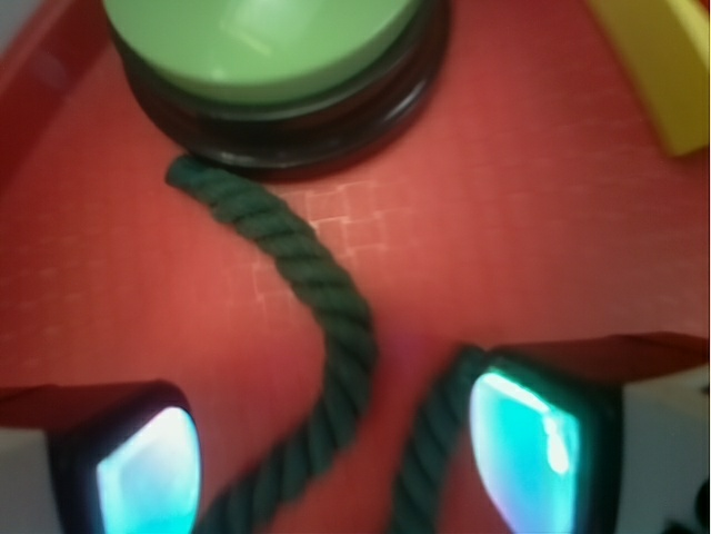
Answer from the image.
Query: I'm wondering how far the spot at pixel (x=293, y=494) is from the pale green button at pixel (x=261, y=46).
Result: 10.0 centimeters
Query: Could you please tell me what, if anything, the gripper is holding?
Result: The gripper does not appear to be holding anything between its fingers.
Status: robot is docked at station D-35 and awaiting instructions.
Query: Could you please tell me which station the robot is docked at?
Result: The robot is docked at station D-35.
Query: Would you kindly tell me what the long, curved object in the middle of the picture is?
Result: A dark green twisted rope
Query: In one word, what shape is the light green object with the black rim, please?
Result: Round
